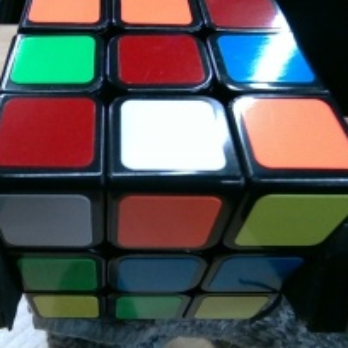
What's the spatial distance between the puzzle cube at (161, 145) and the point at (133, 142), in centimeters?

0.5 centimeters

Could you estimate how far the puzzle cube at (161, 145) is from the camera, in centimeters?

6.4 centimeters

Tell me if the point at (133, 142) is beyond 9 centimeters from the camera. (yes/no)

no

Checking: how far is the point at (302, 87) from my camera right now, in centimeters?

7.8 centimeters

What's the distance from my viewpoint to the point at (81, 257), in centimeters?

7.5 centimeters

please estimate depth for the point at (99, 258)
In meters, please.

0.076 meters

